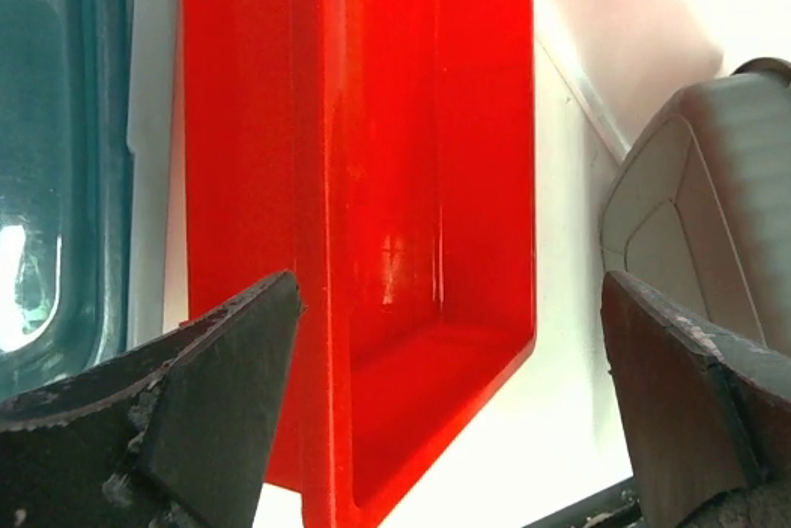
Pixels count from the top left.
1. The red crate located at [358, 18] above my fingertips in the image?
yes
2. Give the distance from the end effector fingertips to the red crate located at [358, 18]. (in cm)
about 25.9 cm
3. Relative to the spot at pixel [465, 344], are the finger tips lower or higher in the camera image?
higher
